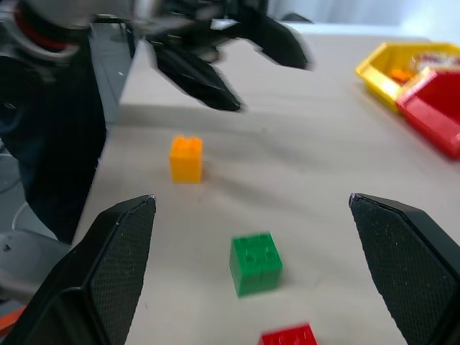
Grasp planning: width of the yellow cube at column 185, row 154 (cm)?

around 3.0cm

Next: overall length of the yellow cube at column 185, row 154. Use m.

around 0.045m

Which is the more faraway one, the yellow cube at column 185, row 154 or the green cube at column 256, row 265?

the yellow cube

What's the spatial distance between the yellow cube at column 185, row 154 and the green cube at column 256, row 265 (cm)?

around 12.8cm

